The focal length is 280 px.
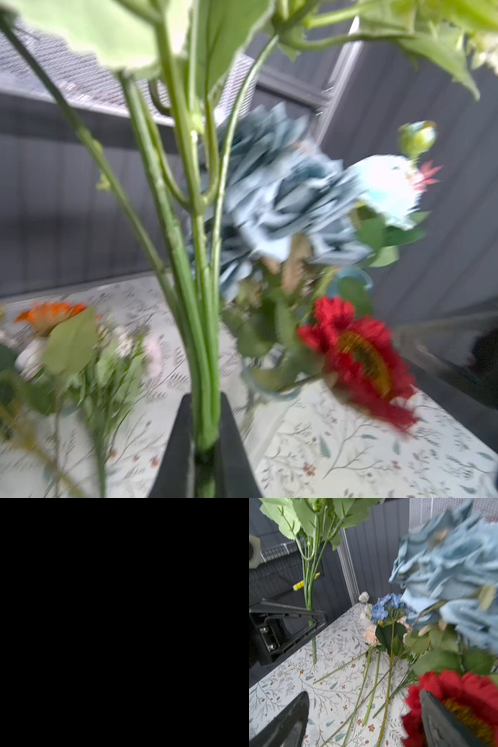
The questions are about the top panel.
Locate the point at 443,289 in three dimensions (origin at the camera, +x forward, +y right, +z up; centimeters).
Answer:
(69.1, 41.3, -8.3)

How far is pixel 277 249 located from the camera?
0.187 m

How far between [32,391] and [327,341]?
337mm

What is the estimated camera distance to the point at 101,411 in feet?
1.094

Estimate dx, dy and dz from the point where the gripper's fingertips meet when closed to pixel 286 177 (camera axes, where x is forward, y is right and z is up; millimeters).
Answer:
(83, 38, 91)

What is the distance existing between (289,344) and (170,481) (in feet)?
0.516

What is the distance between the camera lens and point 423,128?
32.0 centimetres

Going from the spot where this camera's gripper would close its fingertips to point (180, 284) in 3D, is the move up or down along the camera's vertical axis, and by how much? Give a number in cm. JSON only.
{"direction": "up", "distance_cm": 4.2}

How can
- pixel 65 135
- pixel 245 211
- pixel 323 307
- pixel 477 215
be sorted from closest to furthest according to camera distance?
pixel 245 211 → pixel 323 307 → pixel 65 135 → pixel 477 215

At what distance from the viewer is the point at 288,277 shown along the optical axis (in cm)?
20.5

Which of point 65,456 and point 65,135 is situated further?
point 65,135

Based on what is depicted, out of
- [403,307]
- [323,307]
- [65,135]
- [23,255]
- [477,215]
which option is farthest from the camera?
[403,307]

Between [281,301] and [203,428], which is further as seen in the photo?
[281,301]

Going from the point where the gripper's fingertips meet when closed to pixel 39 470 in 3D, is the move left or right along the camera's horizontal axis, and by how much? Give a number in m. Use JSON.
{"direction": "left", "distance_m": 0.228}

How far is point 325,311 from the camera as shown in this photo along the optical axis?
0.202 meters

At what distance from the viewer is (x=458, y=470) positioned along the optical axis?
542 mm

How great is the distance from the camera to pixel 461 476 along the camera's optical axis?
0.533 metres

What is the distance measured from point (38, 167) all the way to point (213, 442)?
48.9cm

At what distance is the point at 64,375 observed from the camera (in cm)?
32.0

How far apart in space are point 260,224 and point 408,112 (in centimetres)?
67.4

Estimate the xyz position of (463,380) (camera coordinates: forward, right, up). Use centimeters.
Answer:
(19.2, 12.6, -7.4)

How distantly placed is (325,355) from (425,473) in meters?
0.482

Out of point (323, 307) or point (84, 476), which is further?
point (84, 476)

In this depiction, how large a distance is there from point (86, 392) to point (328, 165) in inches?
14.94

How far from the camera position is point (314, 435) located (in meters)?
0.481

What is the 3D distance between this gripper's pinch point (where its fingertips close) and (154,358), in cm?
36.5

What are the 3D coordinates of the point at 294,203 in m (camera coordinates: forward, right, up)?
(0.179, 0.027, 0.026)
